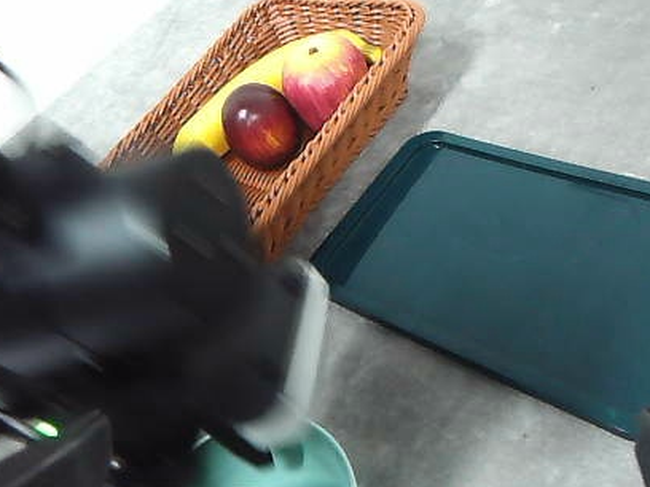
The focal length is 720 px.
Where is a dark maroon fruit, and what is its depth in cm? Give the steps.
Pixel: (260, 123)
Edge pixels: (228, 143), (293, 108)
Span in pixels = √((293 - 228)² + (143 - 108)²) = 74 px
Real span ≈ 5.7 cm
Depth = focal length · real span / span in pixels = 720 · 5.7 / 74 = 55.5 cm
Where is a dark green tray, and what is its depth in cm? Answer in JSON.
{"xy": [552, 271], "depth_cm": 44.4}
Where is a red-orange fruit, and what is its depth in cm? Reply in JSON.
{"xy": [324, 77], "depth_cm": 54.2}
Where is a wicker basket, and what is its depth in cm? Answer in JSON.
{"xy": [360, 112], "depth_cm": 54.0}
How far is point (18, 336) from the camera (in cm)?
21.2
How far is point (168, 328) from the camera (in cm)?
20.8
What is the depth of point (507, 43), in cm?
60.5
